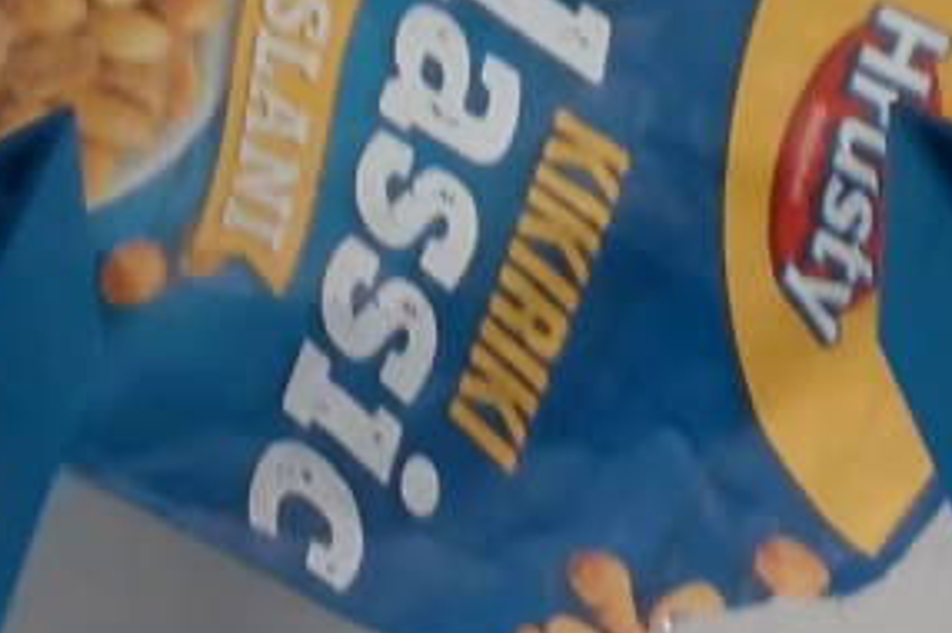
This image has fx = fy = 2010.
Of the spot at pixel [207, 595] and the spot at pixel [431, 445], the spot at pixel [431, 445] is higher.
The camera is 27.5 cm above the table.
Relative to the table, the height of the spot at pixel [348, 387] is 1.6 cm.
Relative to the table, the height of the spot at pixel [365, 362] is 1.6 cm.
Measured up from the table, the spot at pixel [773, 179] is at 2.5 cm.
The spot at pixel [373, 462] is 1.9 cm above the table.
